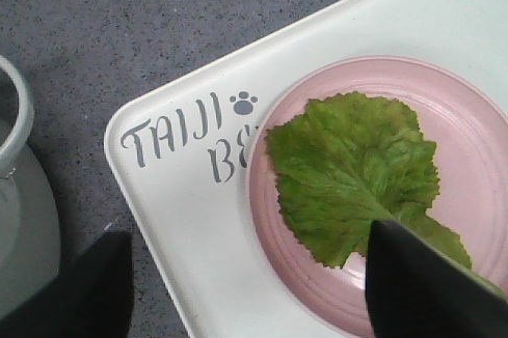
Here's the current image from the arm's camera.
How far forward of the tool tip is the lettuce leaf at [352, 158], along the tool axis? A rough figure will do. 23 centimetres
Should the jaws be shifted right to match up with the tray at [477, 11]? yes
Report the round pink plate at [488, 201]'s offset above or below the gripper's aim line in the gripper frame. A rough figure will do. down by 11 centimetres
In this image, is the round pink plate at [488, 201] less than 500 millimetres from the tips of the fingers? yes
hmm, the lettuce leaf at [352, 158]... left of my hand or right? right
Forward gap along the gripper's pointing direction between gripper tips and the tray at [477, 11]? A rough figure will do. 32 centimetres
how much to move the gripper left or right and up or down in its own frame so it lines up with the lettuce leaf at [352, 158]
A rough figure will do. right by 8 centimetres, down by 8 centimetres
